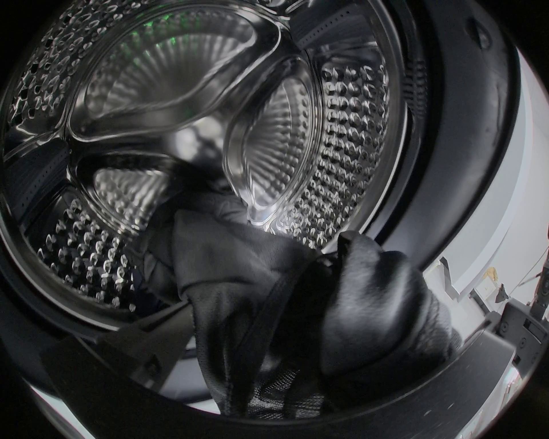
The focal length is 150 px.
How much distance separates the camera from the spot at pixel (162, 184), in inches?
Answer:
Looks like 9.0 in.
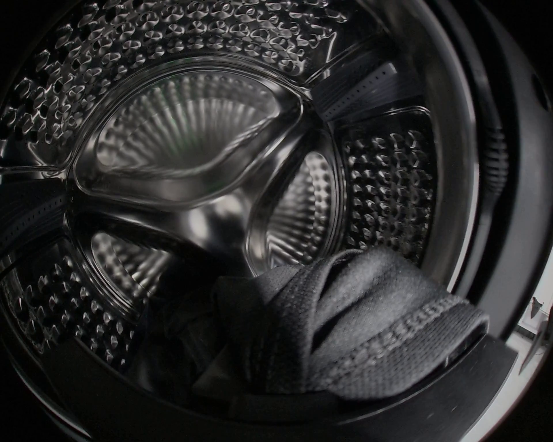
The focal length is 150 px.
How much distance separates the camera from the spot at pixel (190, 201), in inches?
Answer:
Looks like 6.9 in.
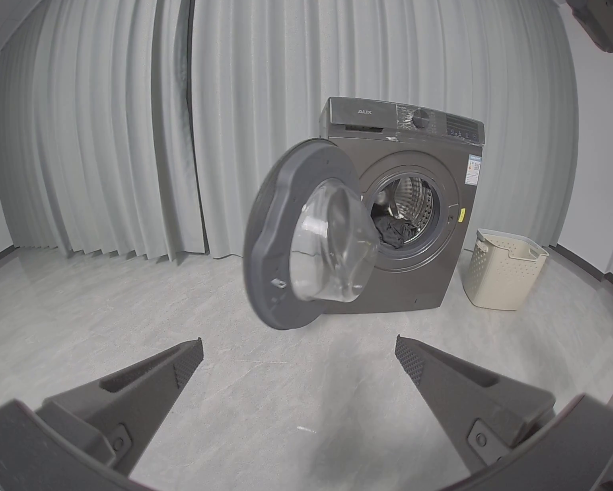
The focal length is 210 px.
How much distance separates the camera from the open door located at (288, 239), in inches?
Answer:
Looks like 14.1 in.
